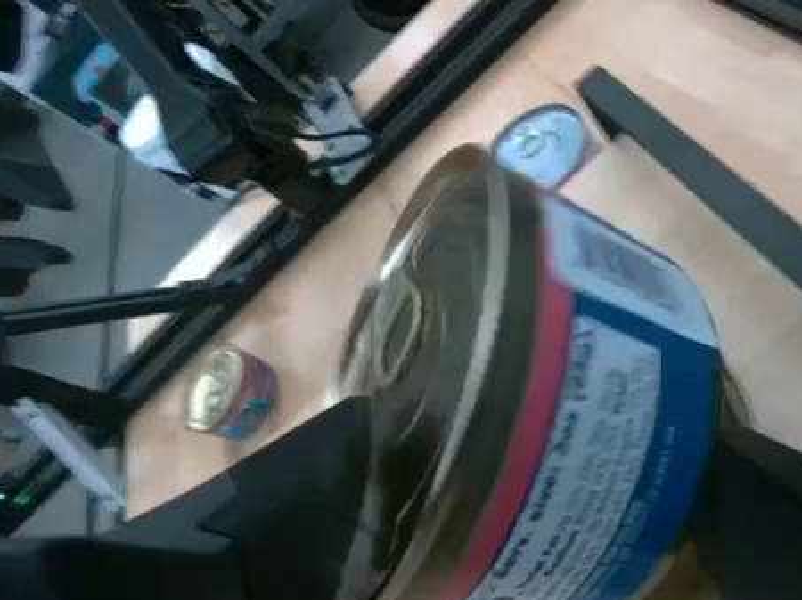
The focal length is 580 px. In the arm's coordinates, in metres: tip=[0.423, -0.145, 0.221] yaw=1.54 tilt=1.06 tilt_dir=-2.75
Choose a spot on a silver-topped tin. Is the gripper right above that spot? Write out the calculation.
Silver-topped tin: pixel (521, 392)
Where the gripper would land: (527, 421)
Offset right in the picture ≈ 0.015 m
Offset up in the picture ≈ -0.009 m, ignoring height (the point only appears above the landing spot because of the viewpoint)
Picture right, in the arm's axes = (cos(yaw), sin(yaw)) = (cos(1.54), sin(1.54)) = (0.031, 1.000)
Picture up, in the arm's axes = (-sin(yaw), cos(yaw)) = (-1.000, 0.031)
Move = offset right × picture right + offset up × picture up = 0.015 × (0.031, 1.000) + (-0.009) × (-1.000, 0.031) = (0.009, 0.015) m
Goal = tip + move = (0.423, -0.145) + (0.009, 0.015) = (0.432, -0.130) m
Distance to move = √(0.009² + 0.015²) = 0.017 m
Lined up (within 0.02 m)? 0.017 < 0.02, so yes
